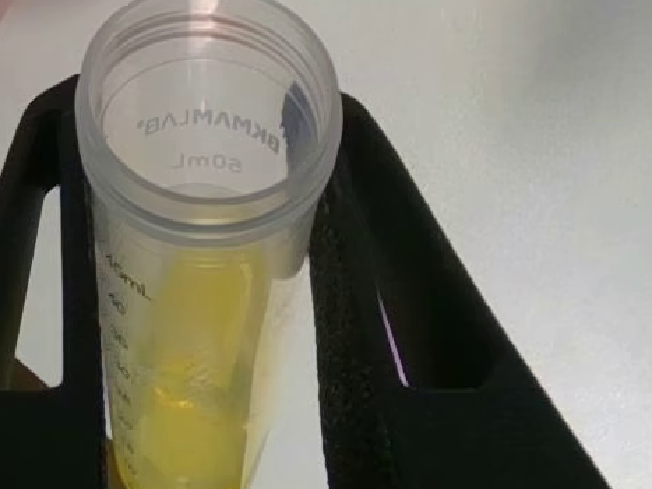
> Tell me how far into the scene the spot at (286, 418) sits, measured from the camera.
37.5 centimeters.
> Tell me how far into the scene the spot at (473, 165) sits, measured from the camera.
29.7 centimeters.
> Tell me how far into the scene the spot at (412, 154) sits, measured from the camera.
30.1 centimeters.
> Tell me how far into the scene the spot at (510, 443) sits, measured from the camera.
8.0 centimeters.
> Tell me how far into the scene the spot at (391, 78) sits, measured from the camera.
29.0 centimeters.
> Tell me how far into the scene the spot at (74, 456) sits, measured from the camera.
7.4 centimeters.
